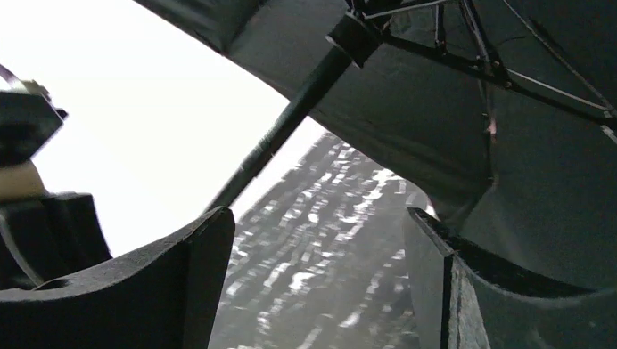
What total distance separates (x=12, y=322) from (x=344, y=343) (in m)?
0.514

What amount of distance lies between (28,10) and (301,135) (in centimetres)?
58.6

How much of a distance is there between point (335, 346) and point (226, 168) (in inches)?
18.34

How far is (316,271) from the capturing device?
63.3 cm

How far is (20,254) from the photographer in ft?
0.661

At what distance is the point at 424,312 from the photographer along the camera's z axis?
0.115 m

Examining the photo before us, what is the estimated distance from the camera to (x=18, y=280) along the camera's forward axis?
0.209 meters

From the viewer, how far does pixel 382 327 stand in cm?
50.7

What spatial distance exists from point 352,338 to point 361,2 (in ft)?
1.496

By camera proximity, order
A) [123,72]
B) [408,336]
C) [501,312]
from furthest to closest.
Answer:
[123,72]
[408,336]
[501,312]

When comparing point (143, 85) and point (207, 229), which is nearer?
point (207, 229)

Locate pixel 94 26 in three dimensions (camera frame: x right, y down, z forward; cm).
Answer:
(-35.6, -24.7, 66.2)

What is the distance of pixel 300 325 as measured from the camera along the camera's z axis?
1.860 ft

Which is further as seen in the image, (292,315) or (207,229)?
(292,315)

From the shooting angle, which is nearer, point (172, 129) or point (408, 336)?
point (408, 336)

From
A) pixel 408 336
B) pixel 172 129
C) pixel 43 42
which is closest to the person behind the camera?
pixel 408 336

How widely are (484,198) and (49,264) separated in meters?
0.450

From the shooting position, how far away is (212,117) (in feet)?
2.670

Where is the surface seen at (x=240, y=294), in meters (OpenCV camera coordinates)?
(-0.115, 0.204, 0.671)

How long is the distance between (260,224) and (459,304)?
725 millimetres

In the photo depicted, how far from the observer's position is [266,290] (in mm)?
650

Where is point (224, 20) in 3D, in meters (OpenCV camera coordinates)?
(-0.114, -0.209, 0.530)

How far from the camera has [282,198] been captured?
32.76 inches
